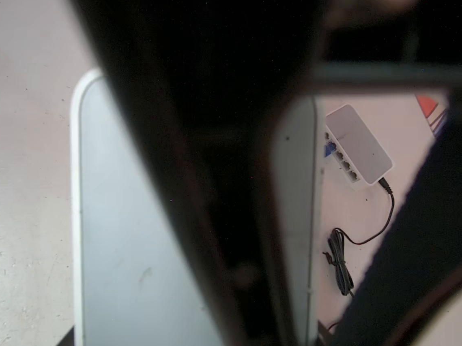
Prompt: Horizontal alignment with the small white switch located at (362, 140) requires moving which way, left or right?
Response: right

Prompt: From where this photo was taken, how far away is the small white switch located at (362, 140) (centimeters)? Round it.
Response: about 37 cm

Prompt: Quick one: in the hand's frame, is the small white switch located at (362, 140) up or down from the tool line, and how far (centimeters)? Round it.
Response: 4 cm down

